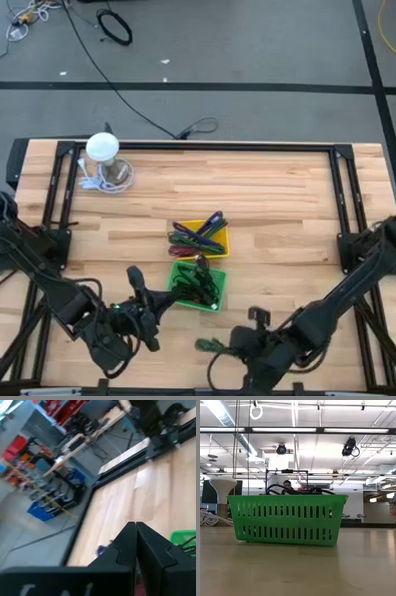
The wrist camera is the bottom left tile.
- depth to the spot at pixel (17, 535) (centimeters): 497.6
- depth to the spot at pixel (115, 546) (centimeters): 7.3
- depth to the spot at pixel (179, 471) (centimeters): 48.4
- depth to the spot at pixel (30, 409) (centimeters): 519.5
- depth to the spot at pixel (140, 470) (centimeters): 65.1
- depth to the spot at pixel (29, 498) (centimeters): 367.9
